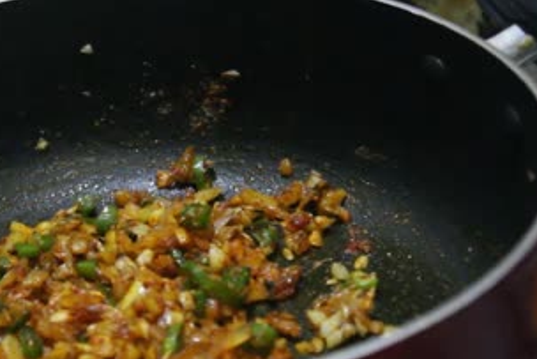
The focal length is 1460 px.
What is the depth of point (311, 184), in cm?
48.1
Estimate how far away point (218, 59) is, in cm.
49.3
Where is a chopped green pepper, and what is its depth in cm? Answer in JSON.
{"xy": [211, 285], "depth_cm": 43.1}
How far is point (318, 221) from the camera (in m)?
0.471
